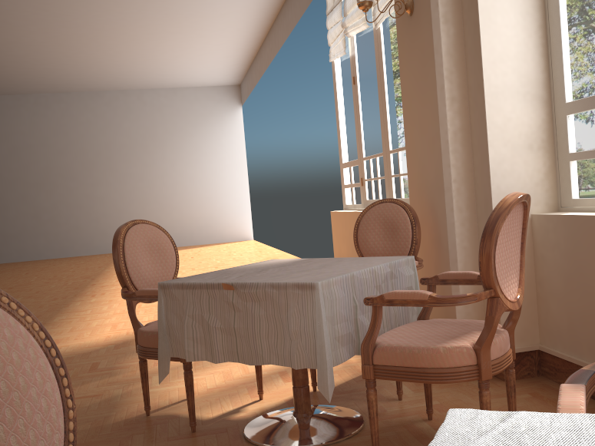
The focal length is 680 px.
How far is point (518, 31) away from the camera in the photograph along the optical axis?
324 cm

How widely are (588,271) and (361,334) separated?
1.06m

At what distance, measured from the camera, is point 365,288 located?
8.45ft

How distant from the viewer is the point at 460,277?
2.68 meters

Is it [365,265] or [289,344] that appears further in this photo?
[365,265]

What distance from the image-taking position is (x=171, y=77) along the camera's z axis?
52.0 feet

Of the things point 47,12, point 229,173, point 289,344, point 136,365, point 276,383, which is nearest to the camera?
point 289,344

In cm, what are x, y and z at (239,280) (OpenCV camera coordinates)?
(-22, 22, 258)

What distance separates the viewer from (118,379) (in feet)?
13.2

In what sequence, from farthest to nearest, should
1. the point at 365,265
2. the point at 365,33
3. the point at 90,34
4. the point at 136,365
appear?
the point at 90,34 > the point at 365,33 > the point at 136,365 > the point at 365,265

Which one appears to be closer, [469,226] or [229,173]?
[469,226]

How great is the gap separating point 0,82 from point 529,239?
14.3 metres

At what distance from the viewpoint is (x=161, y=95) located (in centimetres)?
1723

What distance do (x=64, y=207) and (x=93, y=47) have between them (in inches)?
217

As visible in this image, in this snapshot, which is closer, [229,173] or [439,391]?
[439,391]

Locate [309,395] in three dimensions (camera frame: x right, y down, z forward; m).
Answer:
(0.05, 0.73, 2.87)

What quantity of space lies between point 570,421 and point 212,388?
301 cm

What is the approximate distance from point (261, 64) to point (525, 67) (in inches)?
421

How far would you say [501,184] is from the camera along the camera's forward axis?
3240 mm

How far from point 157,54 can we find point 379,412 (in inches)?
458

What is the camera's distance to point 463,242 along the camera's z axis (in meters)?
3.40

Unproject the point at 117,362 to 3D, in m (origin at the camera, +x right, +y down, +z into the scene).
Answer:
(-1.17, 0.91, 4.48)

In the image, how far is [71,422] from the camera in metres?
0.90
